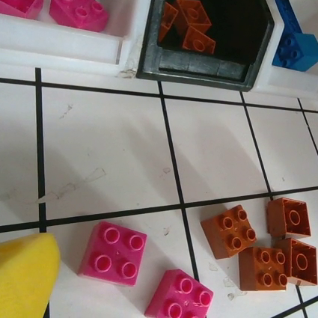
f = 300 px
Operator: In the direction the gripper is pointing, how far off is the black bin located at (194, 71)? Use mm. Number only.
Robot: 184
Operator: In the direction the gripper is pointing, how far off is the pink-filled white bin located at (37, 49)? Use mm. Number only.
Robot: 123
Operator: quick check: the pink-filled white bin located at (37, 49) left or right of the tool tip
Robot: left
